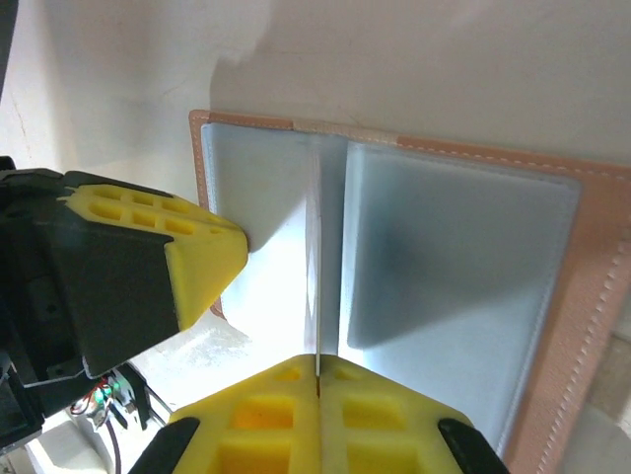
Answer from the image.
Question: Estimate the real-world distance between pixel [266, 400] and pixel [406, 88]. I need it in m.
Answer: 0.087 m

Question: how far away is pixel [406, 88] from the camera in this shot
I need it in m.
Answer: 0.107 m

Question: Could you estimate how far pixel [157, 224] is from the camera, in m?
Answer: 0.134 m

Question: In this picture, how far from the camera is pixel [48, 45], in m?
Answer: 0.262 m

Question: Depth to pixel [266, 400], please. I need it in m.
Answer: 0.071 m

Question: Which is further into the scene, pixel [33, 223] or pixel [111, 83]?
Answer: pixel [111, 83]

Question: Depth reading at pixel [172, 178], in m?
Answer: 0.206 m

